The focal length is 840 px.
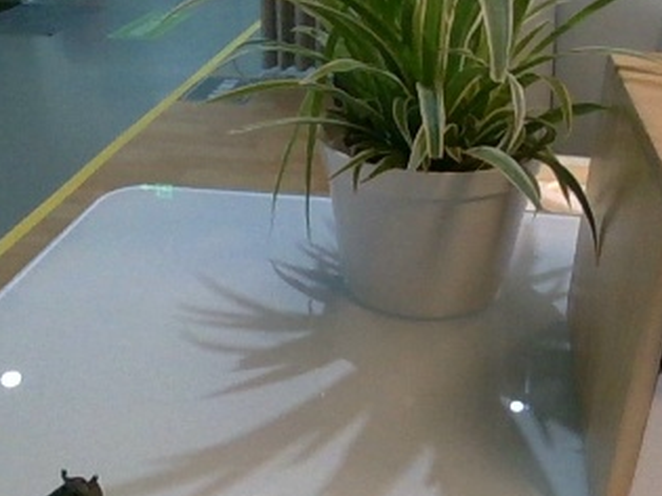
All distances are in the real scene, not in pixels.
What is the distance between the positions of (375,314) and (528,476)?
8.39 inches

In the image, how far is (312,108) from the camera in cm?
63.8

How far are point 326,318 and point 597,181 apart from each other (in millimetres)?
234

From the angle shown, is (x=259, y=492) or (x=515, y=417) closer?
(x=259, y=492)

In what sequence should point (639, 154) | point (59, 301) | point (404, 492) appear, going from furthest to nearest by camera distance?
point (59, 301)
point (404, 492)
point (639, 154)

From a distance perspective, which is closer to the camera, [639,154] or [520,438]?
[639,154]

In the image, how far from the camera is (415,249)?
62.4cm

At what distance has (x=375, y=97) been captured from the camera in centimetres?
59.8

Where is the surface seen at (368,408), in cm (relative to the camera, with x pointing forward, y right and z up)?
(56.3, 2.6, -10.9)

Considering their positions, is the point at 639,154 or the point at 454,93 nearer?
the point at 639,154

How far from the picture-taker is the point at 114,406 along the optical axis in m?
0.566

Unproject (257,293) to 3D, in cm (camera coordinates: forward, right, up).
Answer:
(70.5, -6.1, -3.9)

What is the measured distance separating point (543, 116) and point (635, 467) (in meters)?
0.267

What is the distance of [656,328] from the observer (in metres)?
0.375

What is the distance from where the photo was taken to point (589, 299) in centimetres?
55.2

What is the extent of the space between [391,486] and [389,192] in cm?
21.2

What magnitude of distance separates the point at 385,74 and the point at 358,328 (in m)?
0.195

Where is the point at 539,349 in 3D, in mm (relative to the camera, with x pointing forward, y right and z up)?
(627, 158, -77)

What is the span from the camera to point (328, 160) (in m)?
0.632

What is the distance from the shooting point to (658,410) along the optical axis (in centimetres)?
39.2

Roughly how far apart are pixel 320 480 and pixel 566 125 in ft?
0.977

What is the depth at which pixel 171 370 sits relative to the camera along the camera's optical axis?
1.983 feet

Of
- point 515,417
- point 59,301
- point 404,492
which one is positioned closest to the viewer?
point 404,492
